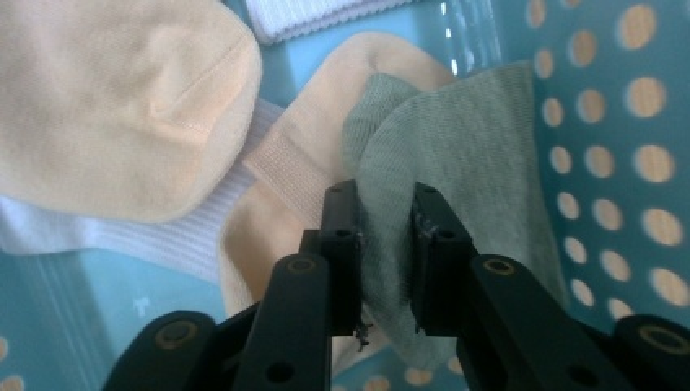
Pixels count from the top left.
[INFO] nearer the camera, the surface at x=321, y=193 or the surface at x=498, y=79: The surface at x=498, y=79.
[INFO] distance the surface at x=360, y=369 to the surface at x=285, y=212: 67mm.
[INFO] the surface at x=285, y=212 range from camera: 121mm.
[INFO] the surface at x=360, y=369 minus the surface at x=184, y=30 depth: 28mm.
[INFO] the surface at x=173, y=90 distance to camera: 113mm.
